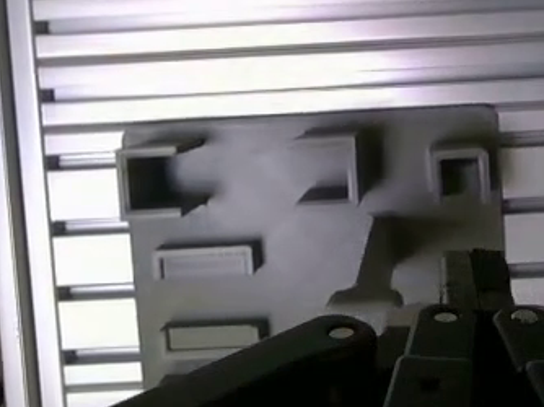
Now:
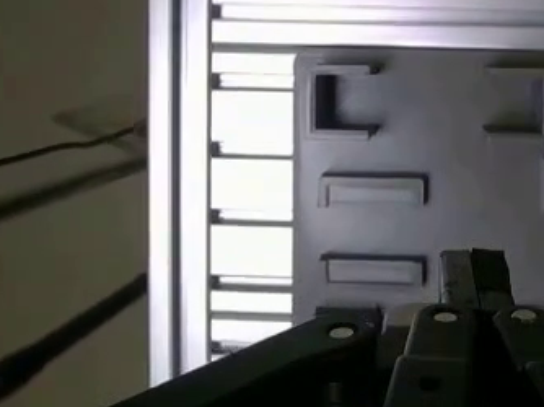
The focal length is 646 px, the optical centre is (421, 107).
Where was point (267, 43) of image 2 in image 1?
[96, 122]
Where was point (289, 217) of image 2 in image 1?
[131, 289]
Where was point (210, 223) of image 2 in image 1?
[58, 300]
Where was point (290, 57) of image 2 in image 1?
[119, 135]
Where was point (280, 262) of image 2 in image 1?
[127, 333]
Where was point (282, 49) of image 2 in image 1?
[110, 127]
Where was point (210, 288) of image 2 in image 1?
[64, 363]
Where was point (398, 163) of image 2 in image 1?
[226, 233]
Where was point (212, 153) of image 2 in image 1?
[54, 233]
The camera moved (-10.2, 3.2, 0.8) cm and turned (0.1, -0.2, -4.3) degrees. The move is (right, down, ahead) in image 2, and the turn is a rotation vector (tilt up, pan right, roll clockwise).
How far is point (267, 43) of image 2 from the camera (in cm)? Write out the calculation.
Same point in image 1: (96, 122)
Lens distortion: small
With the camera's turn undone = (96, 122) rotated by (-0.1, 0.2, 4.3) degrees = (99, 99)
Parallax in x = 99 - 267 = -168 px
Pixels from centre = 99 - 421 = -322 px
Depth = (focal length · move right - pixels from centre · move ahead) / parallax = (646 · (-10.2) - (-322) · 0.8) / (-168) = (-6589.2 - (-257.6)) / (-168) = -6331.6 / (-168) = 37.7 cm
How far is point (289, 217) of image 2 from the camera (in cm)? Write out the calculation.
Same point in image 1: (131, 289)
Lens distortion: small
With the camera's turn undone = (131, 289) rotated by (-0.1, 0.2, 4.3) degrees = (121, 268)
Parallax in x = 121 - 289 = -168 px
Pixels from centre = 121 - 421 = -300 px
Depth = (focal length · move right - pixels from centre · move ahead) / parallax = (646 · (-10.2) - (-300) · 0.8) / (-168) = (-6589.2 - (-240)) / (-168) = -6349.2 / (-168) = 37.8 cm
